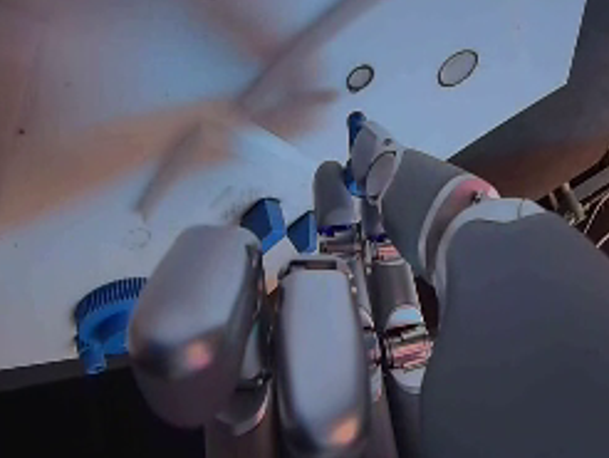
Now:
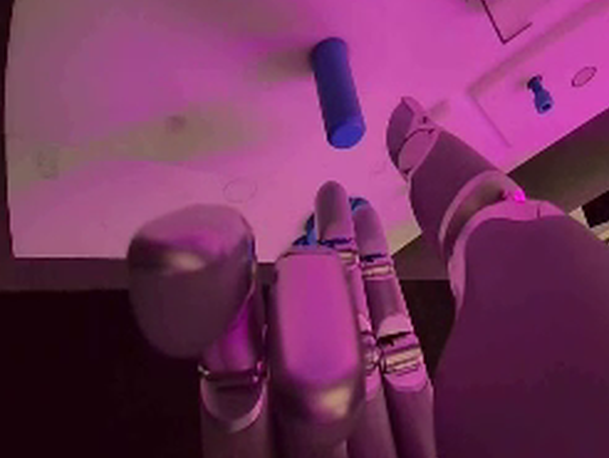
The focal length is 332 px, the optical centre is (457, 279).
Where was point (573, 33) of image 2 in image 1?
out of view
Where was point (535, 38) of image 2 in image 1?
out of view
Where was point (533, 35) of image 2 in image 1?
out of view
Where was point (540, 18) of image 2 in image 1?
out of view
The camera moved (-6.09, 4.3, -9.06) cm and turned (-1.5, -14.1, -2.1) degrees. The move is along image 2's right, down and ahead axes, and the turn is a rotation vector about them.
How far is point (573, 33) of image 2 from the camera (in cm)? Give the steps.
Same point in image 1: out of view, so can't triangulate
Estimated depth ≈ 18.4 cm
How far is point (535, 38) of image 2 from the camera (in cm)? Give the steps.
Same point in image 1: out of view, so can't triangulate
Estimated depth ≈ 18.6 cm
